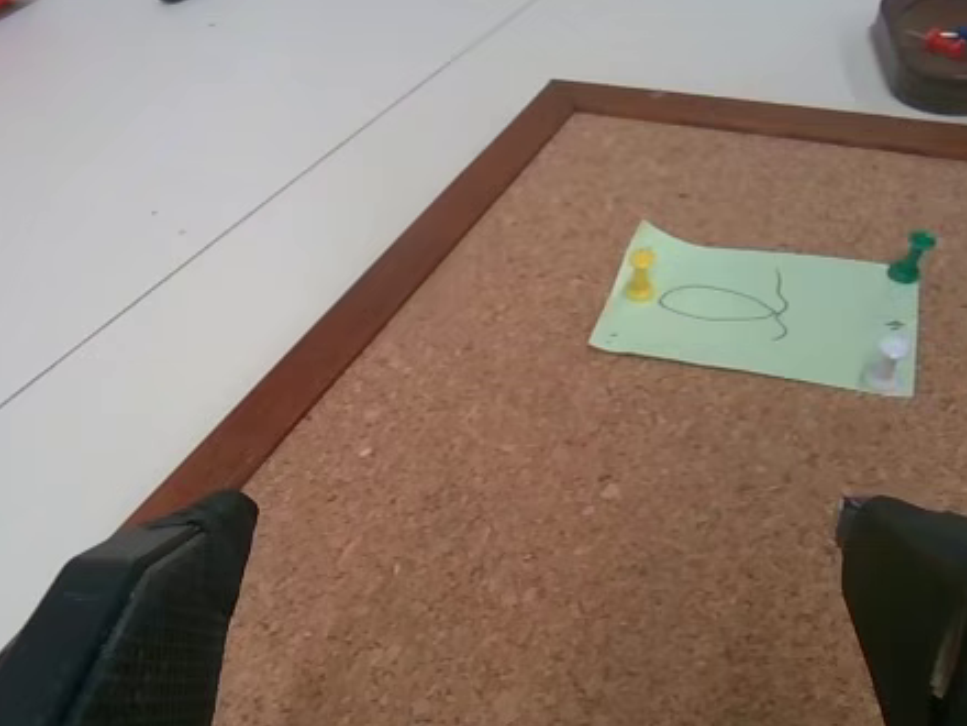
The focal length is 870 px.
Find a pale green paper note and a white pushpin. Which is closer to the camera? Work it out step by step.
Pale green paper note: at (807, 317), depth ≈ 21.1 cm
White pushpin: at (880, 377), depth ≈ 19.1 cm
Comparison: 19.1 < 21.1
Closer to the camera: white pushpin
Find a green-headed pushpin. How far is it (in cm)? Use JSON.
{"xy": [904, 271], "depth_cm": 21.4}
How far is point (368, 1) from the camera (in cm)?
43.8
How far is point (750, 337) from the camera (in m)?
0.21
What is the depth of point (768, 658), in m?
0.15
